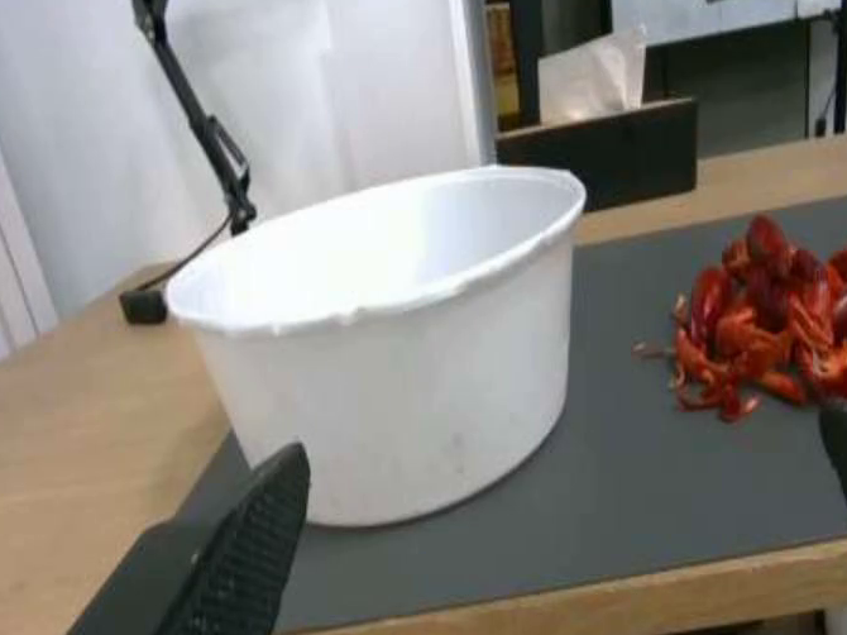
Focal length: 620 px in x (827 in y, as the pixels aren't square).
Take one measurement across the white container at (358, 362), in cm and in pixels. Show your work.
Real size ≈ 17.0 cm
Edges: (225, 407), (569, 292)
Size in the image = √((569 − 225)² + (407 − 292)²) = 363 px
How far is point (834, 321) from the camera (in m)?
0.353
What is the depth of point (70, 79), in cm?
83.8
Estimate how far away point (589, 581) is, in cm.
25.6
